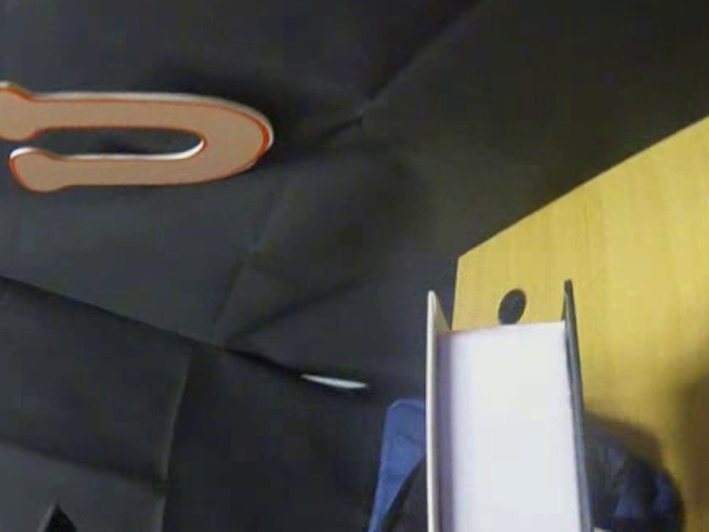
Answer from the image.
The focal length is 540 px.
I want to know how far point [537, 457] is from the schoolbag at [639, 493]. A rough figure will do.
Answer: 35cm.
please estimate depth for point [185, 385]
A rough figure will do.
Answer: 91cm.
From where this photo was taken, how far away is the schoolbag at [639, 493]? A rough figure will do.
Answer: 36cm.
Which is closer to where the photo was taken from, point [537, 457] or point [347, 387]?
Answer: Point [537, 457].
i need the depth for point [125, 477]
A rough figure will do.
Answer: 86cm.
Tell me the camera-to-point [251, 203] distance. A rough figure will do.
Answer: 64cm.
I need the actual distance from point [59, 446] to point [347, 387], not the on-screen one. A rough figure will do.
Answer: 58cm.
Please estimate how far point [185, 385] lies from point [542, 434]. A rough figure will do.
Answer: 89cm.
